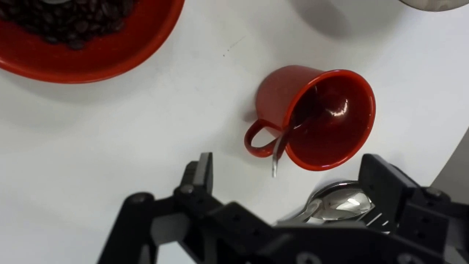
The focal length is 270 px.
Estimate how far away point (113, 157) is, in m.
0.274
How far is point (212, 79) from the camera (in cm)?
27.3
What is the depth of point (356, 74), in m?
0.220
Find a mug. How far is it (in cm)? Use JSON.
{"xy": [315, 103], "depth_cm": 28.4}
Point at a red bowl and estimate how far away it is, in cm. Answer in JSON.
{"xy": [43, 61], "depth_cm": 19.2}
